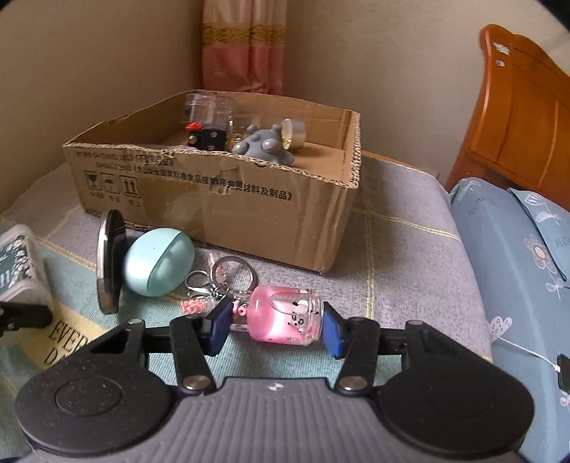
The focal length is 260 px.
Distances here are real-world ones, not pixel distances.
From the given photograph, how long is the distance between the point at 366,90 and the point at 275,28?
41.7cm

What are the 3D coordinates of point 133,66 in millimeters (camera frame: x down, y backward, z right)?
(-382, -416, -305)

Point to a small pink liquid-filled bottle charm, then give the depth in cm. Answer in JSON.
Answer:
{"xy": [285, 317], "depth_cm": 12.1}

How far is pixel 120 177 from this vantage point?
0.176 metres

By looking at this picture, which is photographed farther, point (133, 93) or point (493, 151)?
point (493, 151)

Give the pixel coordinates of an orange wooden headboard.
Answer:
(516, 118)

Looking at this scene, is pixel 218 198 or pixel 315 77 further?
pixel 315 77

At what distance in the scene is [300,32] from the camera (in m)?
0.730

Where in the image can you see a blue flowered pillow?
(549, 228)

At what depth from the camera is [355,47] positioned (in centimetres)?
71.9

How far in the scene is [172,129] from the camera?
13.01 inches

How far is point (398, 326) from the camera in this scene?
0.546ft

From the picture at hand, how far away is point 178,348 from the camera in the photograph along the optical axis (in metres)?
0.072

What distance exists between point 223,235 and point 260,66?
24.53 inches

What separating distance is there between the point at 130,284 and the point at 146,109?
0.749 feet

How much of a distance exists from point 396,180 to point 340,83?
0.709 metres

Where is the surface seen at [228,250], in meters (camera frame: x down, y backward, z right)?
(0.005, -0.202, -0.035)

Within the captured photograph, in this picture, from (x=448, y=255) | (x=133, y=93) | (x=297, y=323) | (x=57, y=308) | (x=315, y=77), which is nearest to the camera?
(x=297, y=323)

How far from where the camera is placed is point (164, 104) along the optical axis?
0.292 metres

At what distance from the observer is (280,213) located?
0.162m
